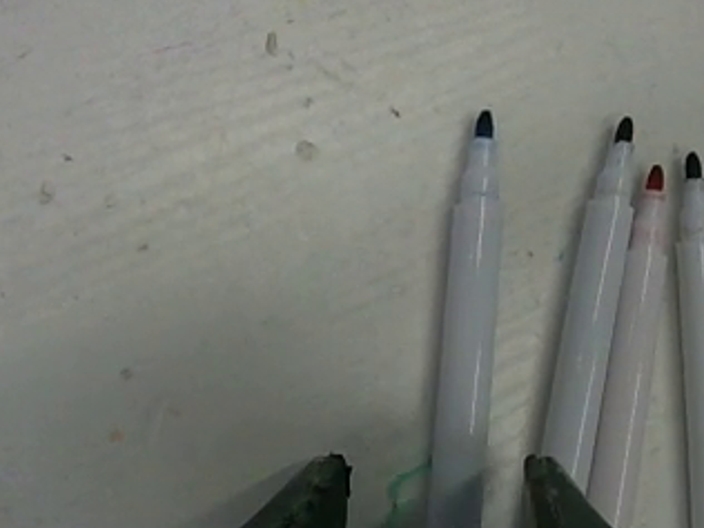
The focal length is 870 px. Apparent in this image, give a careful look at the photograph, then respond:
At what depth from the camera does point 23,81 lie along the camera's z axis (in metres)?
0.15

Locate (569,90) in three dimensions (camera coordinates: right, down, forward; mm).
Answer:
(42, -33, 164)

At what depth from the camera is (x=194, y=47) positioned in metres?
0.15

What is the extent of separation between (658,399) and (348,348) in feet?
0.21

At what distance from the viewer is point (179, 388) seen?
14.9 cm

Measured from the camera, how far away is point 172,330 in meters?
0.15

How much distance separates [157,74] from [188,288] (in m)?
0.04

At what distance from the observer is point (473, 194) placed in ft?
0.52

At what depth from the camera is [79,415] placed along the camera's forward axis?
14.7 centimetres

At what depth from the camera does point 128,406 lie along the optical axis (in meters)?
0.15

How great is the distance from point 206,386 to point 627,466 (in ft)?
0.26

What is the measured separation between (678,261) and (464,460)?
5.8 centimetres

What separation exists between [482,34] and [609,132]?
0.101ft

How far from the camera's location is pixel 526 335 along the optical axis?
0.528ft

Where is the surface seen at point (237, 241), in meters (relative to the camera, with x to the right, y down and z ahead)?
(-0.019, -0.004, 0.152)

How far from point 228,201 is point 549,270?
2.34 inches

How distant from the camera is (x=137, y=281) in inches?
5.87

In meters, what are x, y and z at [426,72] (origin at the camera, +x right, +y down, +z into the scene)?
(0.014, -0.034, 0.159)
